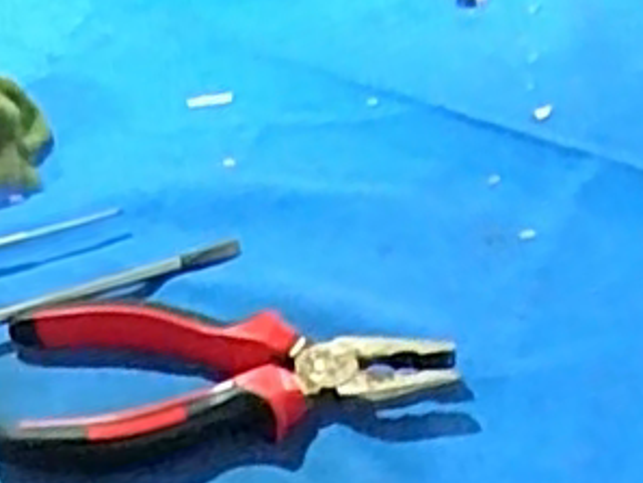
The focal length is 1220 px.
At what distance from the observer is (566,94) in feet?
1.968

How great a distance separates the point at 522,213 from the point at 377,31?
0.543 ft

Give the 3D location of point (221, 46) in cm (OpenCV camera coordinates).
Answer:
(-5.3, -10.3, 64.5)

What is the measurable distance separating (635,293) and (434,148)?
0.122 meters

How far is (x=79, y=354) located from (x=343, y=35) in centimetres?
26.7

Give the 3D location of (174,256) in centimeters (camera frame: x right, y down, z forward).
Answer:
(-6.0, 0.6, 49.4)

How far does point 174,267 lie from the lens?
0.491 meters

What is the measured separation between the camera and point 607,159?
0.552 m

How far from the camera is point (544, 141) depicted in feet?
1.839

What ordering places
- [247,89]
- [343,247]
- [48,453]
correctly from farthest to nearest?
1. [247,89]
2. [343,247]
3. [48,453]

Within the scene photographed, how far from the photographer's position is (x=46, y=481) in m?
0.405

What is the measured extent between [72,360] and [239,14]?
29.0 centimetres

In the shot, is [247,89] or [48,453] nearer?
[48,453]

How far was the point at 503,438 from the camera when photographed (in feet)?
1.401

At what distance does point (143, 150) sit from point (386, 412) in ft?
0.644

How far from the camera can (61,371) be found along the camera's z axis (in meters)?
0.448

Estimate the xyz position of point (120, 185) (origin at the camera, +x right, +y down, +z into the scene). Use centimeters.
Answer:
(-8.9, -2.5, 53.5)

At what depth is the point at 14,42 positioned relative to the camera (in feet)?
2.087

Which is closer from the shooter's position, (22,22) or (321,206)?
(321,206)

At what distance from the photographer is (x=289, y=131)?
0.575 metres

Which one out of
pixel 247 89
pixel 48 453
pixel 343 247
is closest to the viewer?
pixel 48 453

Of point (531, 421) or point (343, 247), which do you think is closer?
point (531, 421)

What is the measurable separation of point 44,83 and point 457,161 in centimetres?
21.1
